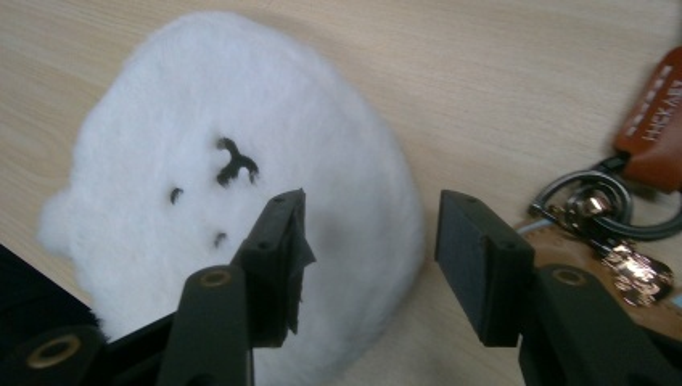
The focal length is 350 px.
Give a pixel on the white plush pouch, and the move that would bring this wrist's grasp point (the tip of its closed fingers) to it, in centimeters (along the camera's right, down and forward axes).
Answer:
[242, 185], offset (-4.5, -0.9, 1.8)

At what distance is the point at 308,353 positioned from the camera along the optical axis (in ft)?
0.418

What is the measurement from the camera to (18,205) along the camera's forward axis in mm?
199

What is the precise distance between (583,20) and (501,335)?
10.9 cm

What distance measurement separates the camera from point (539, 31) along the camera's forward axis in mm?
120

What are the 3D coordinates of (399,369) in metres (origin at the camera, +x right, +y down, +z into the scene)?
(0.022, 0.067, 0.132)

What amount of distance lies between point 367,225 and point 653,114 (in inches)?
3.61

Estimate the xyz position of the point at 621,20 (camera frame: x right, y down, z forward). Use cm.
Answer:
(9.1, -5.6, 11.3)

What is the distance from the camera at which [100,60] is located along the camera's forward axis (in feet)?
0.606

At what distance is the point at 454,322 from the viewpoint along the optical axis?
0.126 m

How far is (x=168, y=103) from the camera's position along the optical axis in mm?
150

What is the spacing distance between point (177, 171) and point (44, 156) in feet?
0.355

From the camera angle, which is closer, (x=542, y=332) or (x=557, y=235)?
(x=542, y=332)

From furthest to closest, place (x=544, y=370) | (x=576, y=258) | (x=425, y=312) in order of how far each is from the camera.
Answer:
(x=425, y=312) → (x=576, y=258) → (x=544, y=370)

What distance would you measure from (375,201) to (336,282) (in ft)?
0.105

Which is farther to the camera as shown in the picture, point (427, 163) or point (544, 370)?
point (427, 163)

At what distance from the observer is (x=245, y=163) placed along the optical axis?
0.136 meters

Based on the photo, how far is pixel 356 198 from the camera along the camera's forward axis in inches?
4.89
